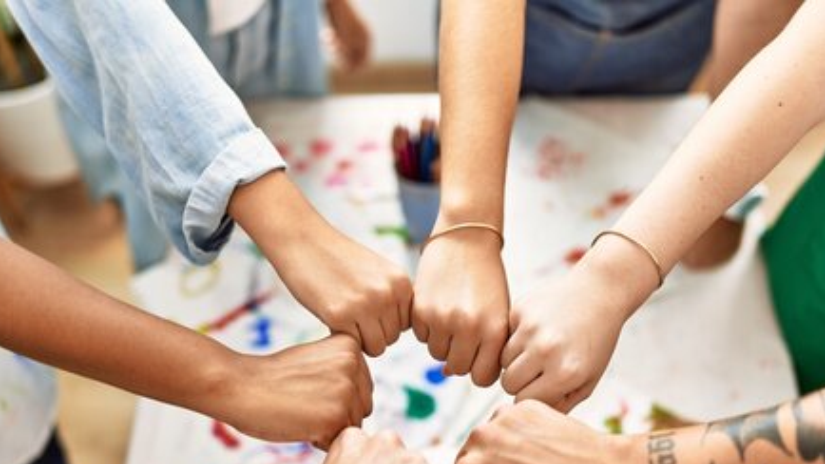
[INFO] the spot at (29, 75) vs the spot at (748, 272) closest: The spot at (748, 272)
[INFO] distance between the spot at (29, 75) and the spot at (748, 272): 6 ft
[INFO] sensor-to-cup of colored pencils at (419, 177) distance: 7 ft
[INFO] the spot at (377, 208) depth (from camera): 7 ft
[INFO] the spot at (301, 358) camera depth: 6 ft
